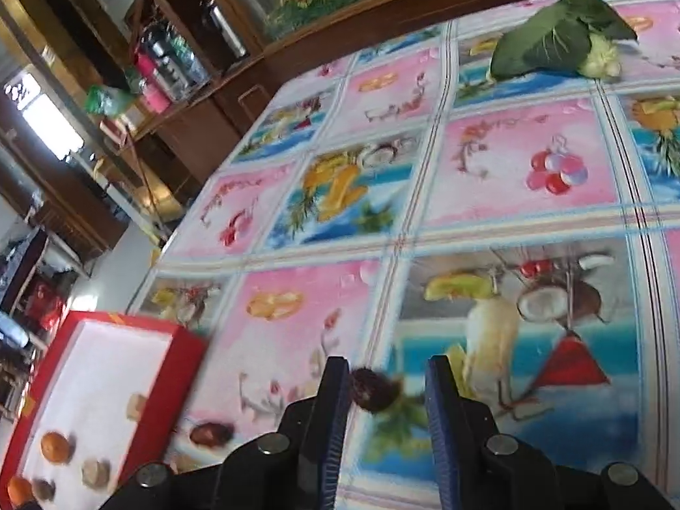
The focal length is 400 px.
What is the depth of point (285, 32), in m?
1.215
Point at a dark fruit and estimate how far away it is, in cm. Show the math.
Pixel: (368, 390)
Edges: (363, 410), (381, 372)
Span in the image = √((381 - 363)² + (410 - 372)²) = 42 px
Real span ≈ 2.0 cm
Depth = focal length × real span / span in the image = 400 × 2.0 / 42 = 19.0 cm
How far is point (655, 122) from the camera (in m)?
0.219
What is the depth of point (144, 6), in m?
1.381
